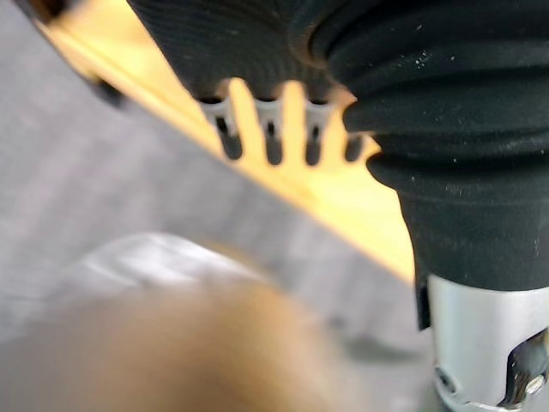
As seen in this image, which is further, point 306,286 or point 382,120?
point 306,286

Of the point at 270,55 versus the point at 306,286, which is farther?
the point at 306,286

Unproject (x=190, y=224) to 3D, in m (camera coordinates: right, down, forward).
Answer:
(-0.189, 0.023, 0.529)

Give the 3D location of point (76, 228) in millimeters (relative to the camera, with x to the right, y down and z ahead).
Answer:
(-389, 29, 487)

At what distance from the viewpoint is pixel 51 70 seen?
509 millimetres

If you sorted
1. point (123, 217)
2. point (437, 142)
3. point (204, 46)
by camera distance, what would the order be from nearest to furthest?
point (437, 142) < point (204, 46) < point (123, 217)

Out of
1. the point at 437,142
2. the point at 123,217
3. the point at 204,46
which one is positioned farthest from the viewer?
the point at 123,217

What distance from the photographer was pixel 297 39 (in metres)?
0.070

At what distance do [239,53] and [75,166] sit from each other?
22.23 inches

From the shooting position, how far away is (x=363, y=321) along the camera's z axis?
0.572m

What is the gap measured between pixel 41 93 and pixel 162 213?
33.0 cm

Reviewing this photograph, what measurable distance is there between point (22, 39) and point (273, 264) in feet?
2.248

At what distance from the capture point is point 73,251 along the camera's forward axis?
481mm

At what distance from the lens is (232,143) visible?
160 millimetres

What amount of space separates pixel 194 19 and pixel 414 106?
67mm

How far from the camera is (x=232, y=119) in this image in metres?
0.146

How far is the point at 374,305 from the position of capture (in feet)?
1.908

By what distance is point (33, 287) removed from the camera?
0.462 m

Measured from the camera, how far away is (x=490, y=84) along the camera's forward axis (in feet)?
0.154

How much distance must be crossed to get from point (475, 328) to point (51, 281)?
62.7 centimetres

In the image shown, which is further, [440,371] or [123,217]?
[123,217]

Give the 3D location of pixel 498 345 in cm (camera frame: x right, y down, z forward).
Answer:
(6.2, 3.8, 7.3)

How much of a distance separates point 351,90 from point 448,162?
33mm
